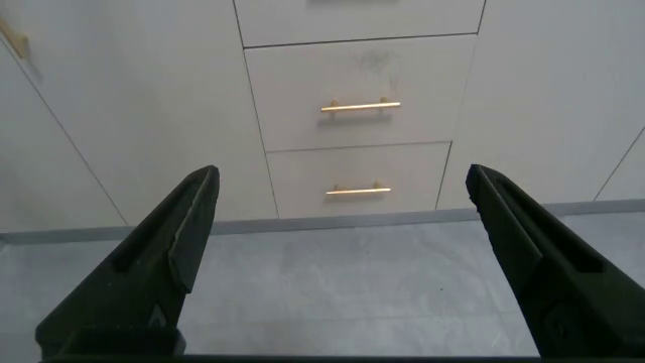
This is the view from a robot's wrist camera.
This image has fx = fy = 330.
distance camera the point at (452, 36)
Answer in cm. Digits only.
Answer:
56.4
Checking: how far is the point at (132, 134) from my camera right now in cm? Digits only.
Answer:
68.0
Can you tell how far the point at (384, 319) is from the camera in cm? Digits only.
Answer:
73.0
